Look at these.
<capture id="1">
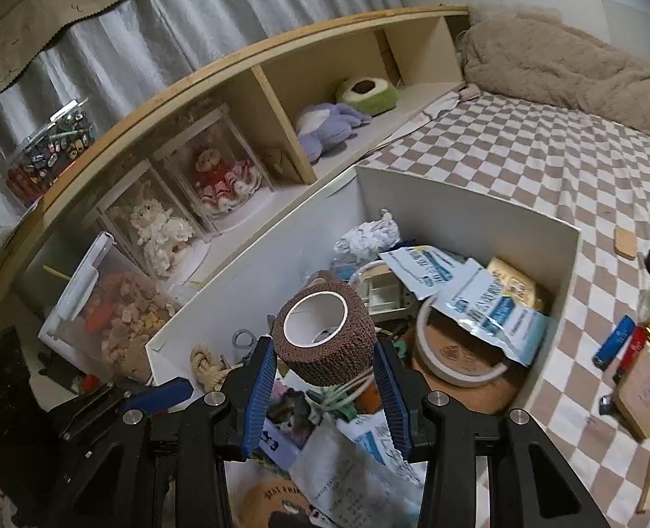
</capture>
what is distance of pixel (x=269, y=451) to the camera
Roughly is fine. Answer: 0.19 m, roughly.
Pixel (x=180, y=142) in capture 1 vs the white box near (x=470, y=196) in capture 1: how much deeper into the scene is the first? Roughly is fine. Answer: 0.17 m more distance.
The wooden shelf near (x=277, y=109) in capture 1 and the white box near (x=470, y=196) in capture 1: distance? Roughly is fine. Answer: Straight line: 0.34 m.
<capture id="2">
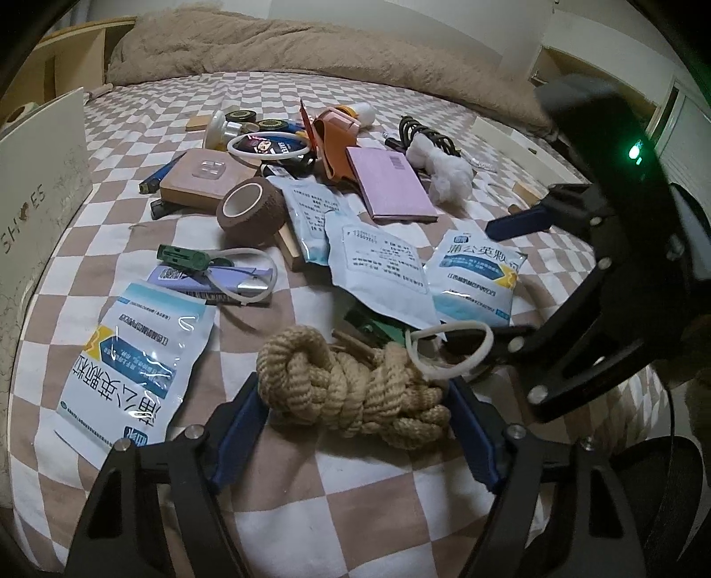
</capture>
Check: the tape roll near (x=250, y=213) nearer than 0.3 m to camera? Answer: yes
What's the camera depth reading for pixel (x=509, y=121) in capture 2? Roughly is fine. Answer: Roughly 0.84 m.
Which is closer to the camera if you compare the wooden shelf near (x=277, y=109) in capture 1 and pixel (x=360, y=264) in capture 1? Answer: Pixel (x=360, y=264) in capture 1, I think.
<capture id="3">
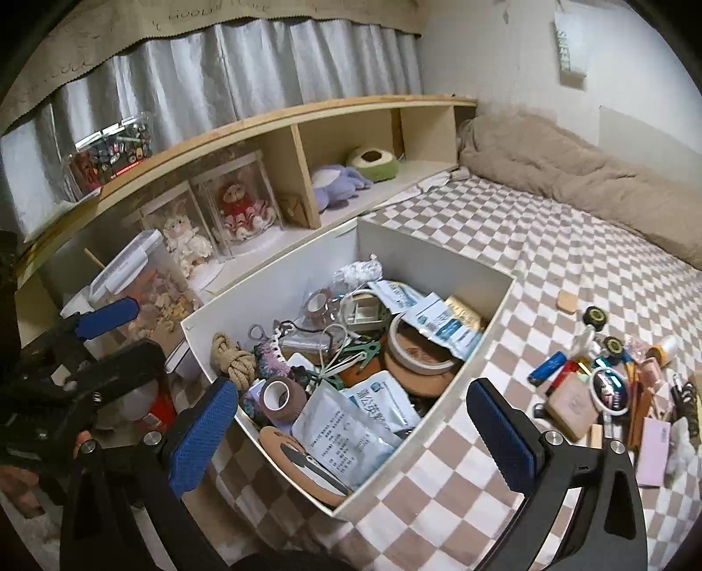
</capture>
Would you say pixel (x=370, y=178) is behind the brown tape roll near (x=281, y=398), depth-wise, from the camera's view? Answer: yes
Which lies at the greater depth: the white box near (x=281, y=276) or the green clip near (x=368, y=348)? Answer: I think the white box.
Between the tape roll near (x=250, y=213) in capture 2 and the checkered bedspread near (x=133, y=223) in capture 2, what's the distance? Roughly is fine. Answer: I get 0.11 m.
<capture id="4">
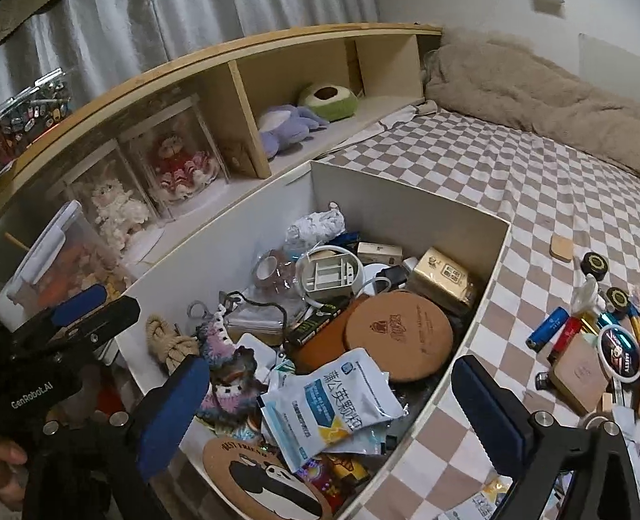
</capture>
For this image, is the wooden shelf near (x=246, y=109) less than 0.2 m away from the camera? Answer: no
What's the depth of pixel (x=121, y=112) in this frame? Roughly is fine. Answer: The depth is 0.38 m.
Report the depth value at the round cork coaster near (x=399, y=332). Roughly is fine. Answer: 0.24 m from the camera.
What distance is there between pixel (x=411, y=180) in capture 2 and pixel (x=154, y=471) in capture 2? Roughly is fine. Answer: Best guess: 0.28 m.
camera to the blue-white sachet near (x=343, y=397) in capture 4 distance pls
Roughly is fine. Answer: 0.19 m, roughly.
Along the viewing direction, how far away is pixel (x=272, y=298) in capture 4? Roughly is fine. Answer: 0.28 m from the camera.
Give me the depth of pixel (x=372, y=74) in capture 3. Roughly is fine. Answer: Its depth is about 0.82 m.
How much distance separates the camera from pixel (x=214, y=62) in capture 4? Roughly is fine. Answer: Around 0.37 m.
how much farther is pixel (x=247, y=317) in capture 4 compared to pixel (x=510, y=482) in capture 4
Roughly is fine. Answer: About 0.13 m further away.
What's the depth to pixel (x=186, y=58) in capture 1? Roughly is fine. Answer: Estimated at 0.51 m.
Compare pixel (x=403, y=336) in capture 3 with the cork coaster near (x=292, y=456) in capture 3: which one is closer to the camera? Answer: That would be the cork coaster near (x=292, y=456) in capture 3.
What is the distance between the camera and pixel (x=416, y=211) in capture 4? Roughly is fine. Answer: Pixel (x=416, y=211) in capture 4 sits about 0.30 m away.
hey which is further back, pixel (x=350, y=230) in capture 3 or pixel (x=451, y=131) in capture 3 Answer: Pixel (x=451, y=131) in capture 3, by depth.
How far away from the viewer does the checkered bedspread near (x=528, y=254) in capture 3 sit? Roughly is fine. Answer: The depth is 0.50 m.
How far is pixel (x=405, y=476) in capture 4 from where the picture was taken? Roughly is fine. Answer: The camera is 0.18 m from pixel (x=405, y=476) in capture 4.
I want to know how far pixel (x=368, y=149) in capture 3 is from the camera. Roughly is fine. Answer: Around 0.80 m.
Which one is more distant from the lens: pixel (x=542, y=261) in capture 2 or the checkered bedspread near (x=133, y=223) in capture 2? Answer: Pixel (x=542, y=261) in capture 2.
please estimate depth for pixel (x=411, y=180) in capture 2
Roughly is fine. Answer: Approximately 0.24 m.
